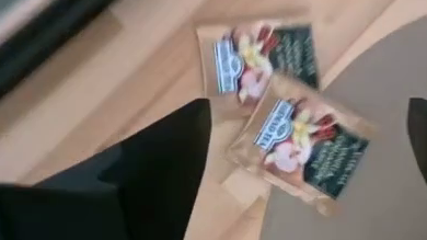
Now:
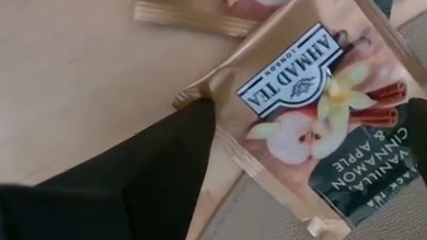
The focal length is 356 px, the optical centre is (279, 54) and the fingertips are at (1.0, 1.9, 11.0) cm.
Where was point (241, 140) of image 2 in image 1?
[262, 166]
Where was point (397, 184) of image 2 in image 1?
[351, 167]
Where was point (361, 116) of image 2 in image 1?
[316, 135]
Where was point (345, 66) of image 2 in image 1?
[297, 114]
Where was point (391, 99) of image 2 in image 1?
[328, 122]
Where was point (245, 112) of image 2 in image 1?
[260, 151]
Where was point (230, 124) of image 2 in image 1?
[254, 159]
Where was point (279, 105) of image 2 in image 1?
[275, 142]
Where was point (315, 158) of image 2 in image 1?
[301, 164]
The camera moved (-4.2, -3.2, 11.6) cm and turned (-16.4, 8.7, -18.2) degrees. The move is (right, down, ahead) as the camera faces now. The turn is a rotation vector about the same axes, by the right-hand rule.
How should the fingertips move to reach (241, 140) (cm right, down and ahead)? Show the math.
Same point in image 1: (262, 166)
Lens distortion: small
Without the rotation = (262, 166) rotated by (16.4, -8.7, 18.2) degrees = (192, 44)
Shift in y = 44 − 140 = -96 px
Pixels from centre = 44 − 54 = -10 px
Depth = (focal length × move down − pixels from centre × move ahead) ÷ shift = (356 × (-3.2) − (-10) × 11.6) ÷ (-96) = (-1139.2 − (-116)) ÷ (-96) = -1023.2 ÷ (-96) = 10.7 cm
Right of the camera = (x − centre x) × depth ÷ focal length = (241 − 279) × 10.7 ÷ 356 = -1.1 cm
Down from the camera = (y − centre y) × depth ÷ focal length = (140 − 54) × 10.7 ÷ 356 = 2.6 cm
From the fingertips = (right, down, depth) − fingertips = (-1.1, 2.6, 10.7) − (1.0, 1.9, 11.0) = (-2.1, 0.7, -0.3) cm
Between the fingers? maybe
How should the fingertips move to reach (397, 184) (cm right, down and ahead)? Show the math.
Same point in image 1: (351, 167)
Lens distortion: small
Without the rotation = (351, 167) rotated by (16.4, -8.7, 18.2) degrees = (274, 69)
Shift in x = 274 − 397 = -123 px
Pixels from centre = 274 − 279 = -5 px
Depth = (focal length × move right − pixels from centre × move ahead) ÷ shift = (356 × (-4.2) − (-5) × 11.6) ÷ (-123) = (-1495.2 − (-58)) ÷ (-123) = -1437.2 ÷ (-123) = 11.7 cm
Right of the camera = (x − centre x) × depth ÷ focal length = (397 − 279) × 11.7 ÷ 356 = 3.9 cm
Down from the camera = (y − centre y) × depth ÷ focal length = (184 − 54) × 11.7 ÷ 356 = 4.3 cm
From the fingertips = (right, down, depth) − fingertips = (3.9, 4.3, 11.7) − (1.0, 1.9, 11.0) = (2.9, 2.4, 0.7) cm
Between the fingers? no
